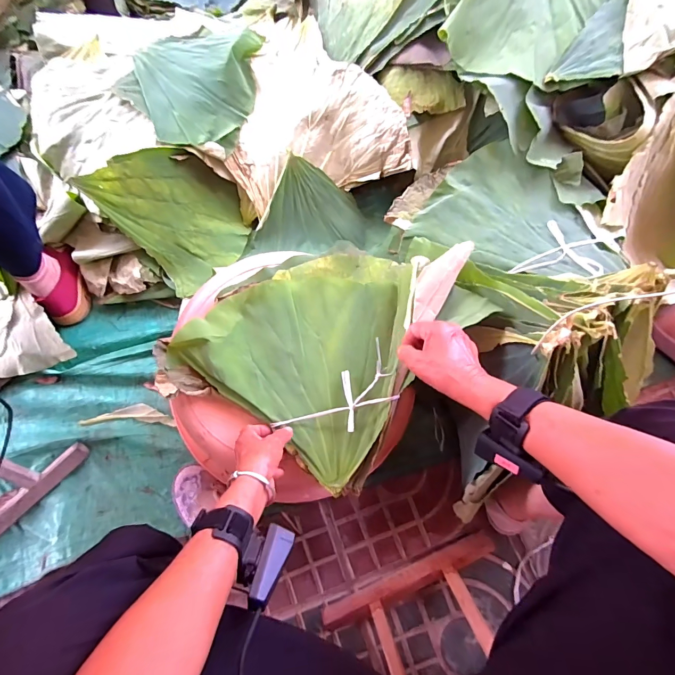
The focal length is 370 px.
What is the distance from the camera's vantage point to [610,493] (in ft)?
0.919

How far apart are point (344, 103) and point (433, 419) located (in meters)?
0.636

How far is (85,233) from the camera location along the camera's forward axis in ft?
2.501

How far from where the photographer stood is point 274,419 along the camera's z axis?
0.522m

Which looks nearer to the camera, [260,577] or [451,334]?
[260,577]

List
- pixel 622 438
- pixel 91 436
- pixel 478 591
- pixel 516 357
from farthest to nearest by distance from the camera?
pixel 91 436
pixel 478 591
pixel 516 357
pixel 622 438

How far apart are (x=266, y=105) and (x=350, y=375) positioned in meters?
0.572

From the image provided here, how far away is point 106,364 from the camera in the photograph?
2.424ft

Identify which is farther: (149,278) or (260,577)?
(149,278)

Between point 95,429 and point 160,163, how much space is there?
0.538 metres

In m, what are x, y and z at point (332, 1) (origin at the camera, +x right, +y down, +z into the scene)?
(-0.009, -0.694, 0.757)

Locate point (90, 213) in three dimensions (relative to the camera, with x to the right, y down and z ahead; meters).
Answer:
(-0.489, -0.245, 0.723)

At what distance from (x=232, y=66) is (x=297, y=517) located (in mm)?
866

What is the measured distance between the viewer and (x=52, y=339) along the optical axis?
0.717m

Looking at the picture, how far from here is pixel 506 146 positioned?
2.153 feet

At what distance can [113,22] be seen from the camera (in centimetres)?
75.4

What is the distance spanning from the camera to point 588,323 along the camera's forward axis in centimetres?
44.7

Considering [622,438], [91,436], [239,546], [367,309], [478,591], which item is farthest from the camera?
[91,436]

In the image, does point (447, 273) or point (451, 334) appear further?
point (447, 273)

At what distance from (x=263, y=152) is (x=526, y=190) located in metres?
0.506

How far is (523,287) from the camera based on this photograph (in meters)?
0.518

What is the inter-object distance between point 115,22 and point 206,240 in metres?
0.486

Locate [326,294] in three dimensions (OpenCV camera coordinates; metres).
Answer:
(-0.017, -0.069, 0.578)
